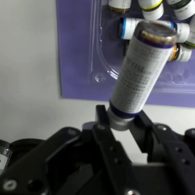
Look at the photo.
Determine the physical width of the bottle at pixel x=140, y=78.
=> Around 2.3 centimeters.
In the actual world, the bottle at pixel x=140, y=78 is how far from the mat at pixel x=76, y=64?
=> Around 17.5 centimeters.
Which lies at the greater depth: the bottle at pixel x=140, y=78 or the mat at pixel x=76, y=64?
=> The mat.
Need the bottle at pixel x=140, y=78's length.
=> Around 8.1 centimeters.
